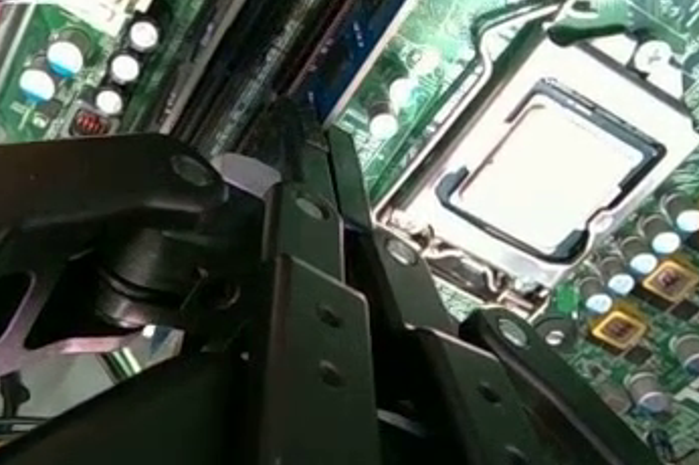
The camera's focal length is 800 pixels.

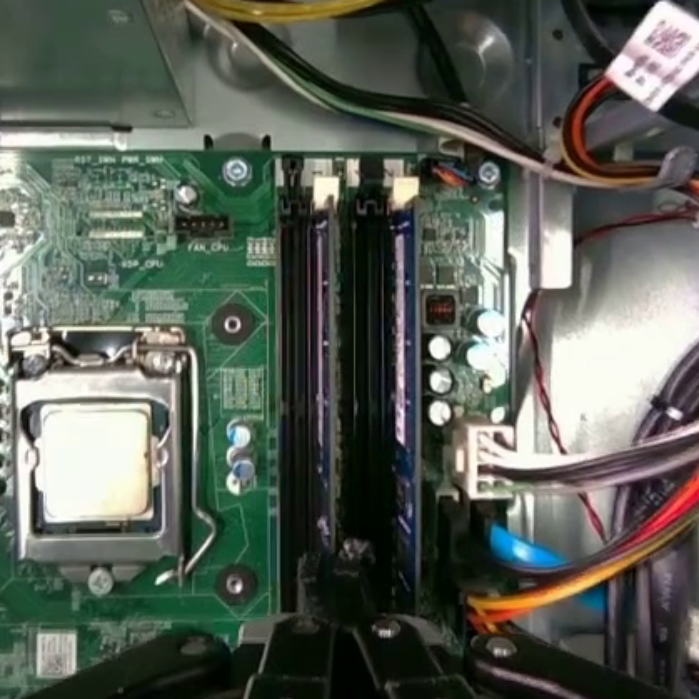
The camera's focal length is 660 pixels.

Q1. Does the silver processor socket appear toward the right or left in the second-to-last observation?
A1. right

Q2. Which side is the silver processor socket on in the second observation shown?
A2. left

